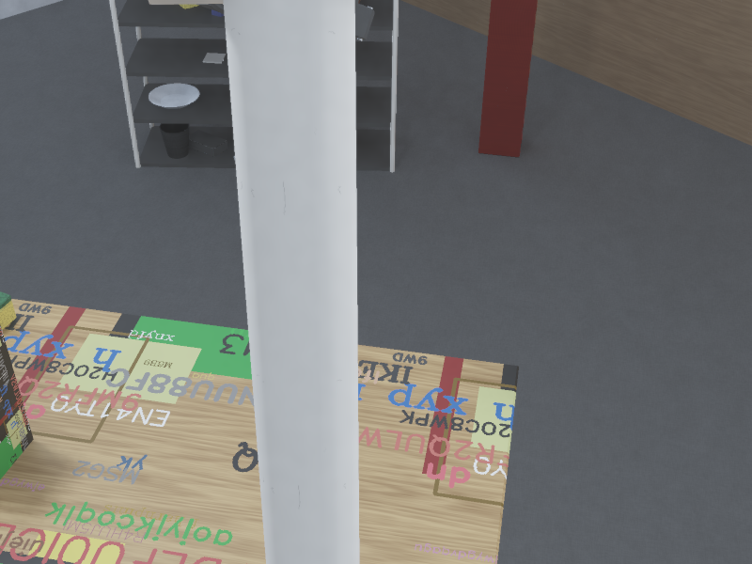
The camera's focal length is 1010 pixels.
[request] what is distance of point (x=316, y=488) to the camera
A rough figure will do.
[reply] About 0.4 m
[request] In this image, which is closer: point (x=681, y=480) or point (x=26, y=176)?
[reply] Point (x=681, y=480)
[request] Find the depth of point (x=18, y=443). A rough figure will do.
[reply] About 0.9 m
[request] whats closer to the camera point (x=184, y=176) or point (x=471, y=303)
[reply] Point (x=471, y=303)
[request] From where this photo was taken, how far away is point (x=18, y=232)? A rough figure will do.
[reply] About 2.6 m
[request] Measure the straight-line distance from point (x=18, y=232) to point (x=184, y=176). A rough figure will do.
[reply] About 0.5 m
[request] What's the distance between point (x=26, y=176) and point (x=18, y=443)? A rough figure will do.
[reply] About 2.1 m
